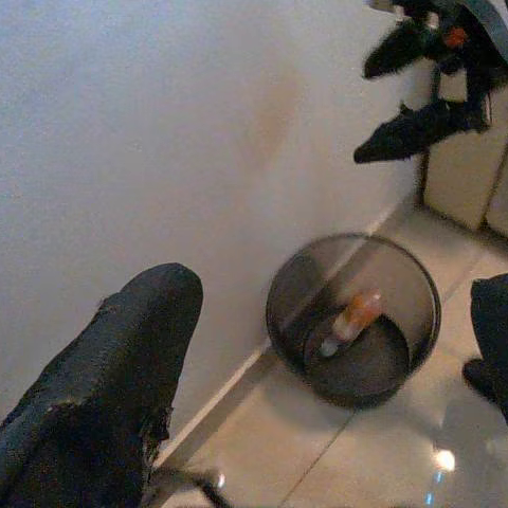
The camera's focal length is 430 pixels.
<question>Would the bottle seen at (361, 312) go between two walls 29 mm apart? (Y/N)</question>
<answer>N</answer>
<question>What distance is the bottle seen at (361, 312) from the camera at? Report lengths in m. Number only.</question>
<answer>0.815</answer>
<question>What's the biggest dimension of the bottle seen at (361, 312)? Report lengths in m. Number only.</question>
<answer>0.163</answer>
